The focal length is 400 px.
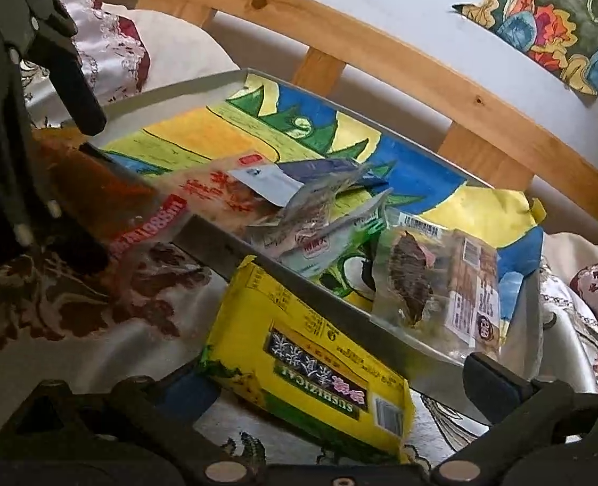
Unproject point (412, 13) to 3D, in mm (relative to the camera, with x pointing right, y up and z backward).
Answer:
(139, 302, -442)

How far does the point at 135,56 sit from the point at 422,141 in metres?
0.337

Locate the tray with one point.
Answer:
(340, 315)

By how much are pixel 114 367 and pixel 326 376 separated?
0.273ft

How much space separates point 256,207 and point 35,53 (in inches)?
6.25

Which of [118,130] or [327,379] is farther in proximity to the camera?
[118,130]

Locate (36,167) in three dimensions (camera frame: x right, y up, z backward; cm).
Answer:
(-9.1, 2.6, -11.4)

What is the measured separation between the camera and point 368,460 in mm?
142

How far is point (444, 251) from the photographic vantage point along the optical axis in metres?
0.260

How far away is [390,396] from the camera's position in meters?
0.165

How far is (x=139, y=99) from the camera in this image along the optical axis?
1.034 feet

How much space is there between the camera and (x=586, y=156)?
44.0 centimetres

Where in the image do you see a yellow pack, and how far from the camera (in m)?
(308, 373), 0.141 m

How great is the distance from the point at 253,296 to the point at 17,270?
11.5cm

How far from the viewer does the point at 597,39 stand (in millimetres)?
383

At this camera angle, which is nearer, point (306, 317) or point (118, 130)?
point (306, 317)

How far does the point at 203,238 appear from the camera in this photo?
21.4cm

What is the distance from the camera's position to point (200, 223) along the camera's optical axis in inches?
8.27

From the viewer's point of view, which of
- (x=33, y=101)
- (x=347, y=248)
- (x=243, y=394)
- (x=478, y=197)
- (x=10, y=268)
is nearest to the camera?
(x=243, y=394)
